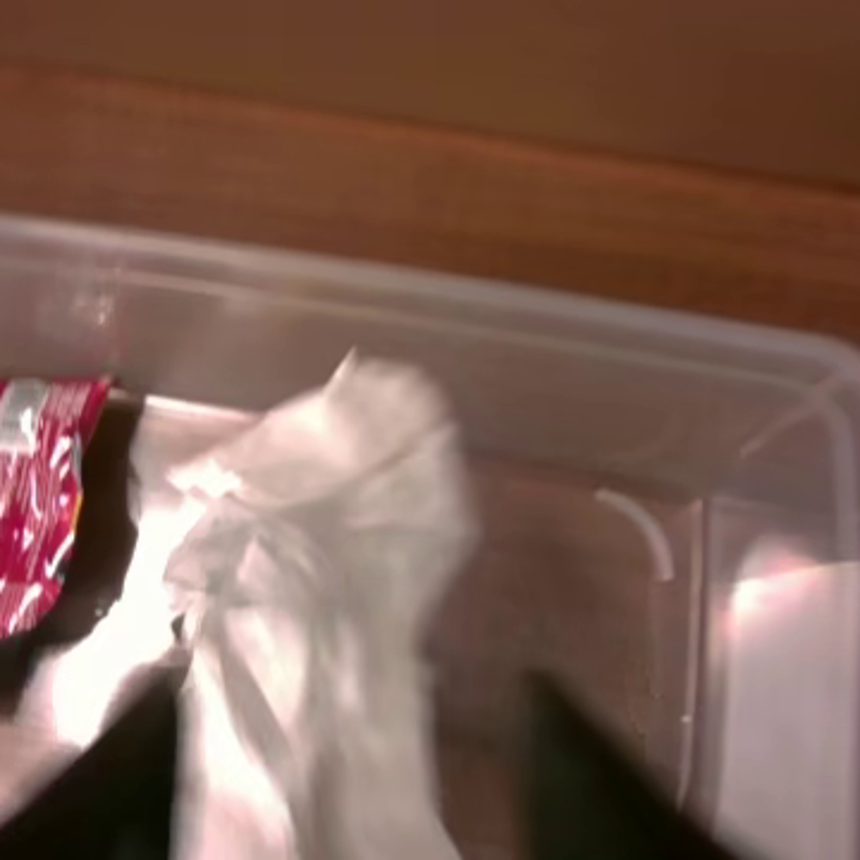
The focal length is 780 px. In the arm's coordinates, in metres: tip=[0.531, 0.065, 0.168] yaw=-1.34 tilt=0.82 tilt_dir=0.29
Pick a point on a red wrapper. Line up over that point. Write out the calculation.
Red wrapper: at (13, 562)
Spot straight below the gripper: (391, 717)
Gap right in the image ≈ -0.123 m
Gap up in the image ≈ 0.046 m
Image right, in the arm's axes = (cos(yaw), sin(yaw)) = (cos(-1.34), sin(-1.34)) = (0.229, -0.973)
Image up, in the arm's axes = (-sin(yaw), cos(yaw)) = (0.973, 0.229)
Move = gap right * image right + gap up * image up = -0.123 * (0.229, -0.973) + 0.046 * (0.973, 0.229) = (0.017, 0.130) m
New position = tip + move = (0.531, 0.065) + (0.017, 0.130) = (0.548, 0.195) m
Distance to move = sqrt(0.017^2 + 0.130^2) = 0.131 m
Already lined up (within 0.02 m)? 0.131 >= 0.02, so no
